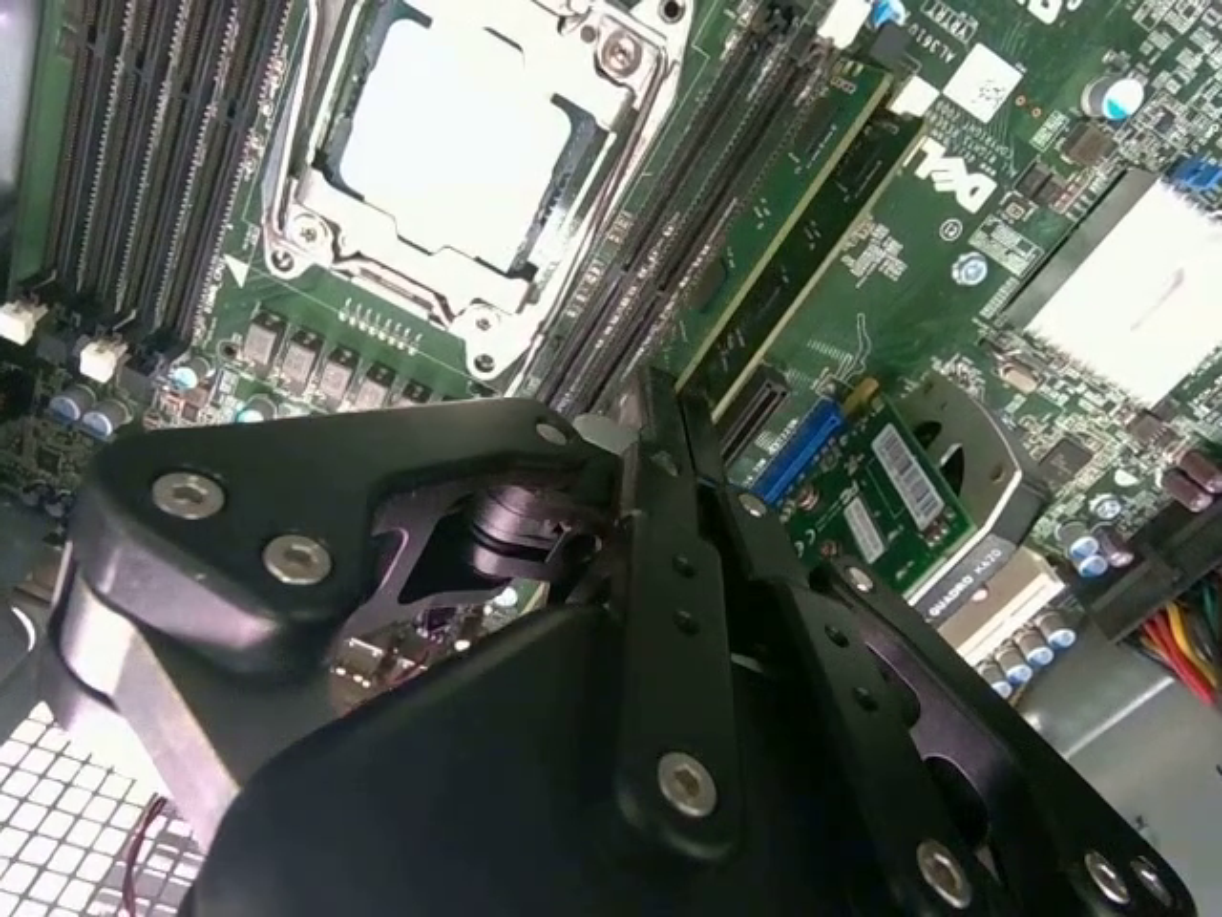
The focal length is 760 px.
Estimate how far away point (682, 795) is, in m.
0.063
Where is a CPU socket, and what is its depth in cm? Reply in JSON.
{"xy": [482, 132], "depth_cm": 16.5}
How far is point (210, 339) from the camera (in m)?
0.201
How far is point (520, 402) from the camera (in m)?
0.120
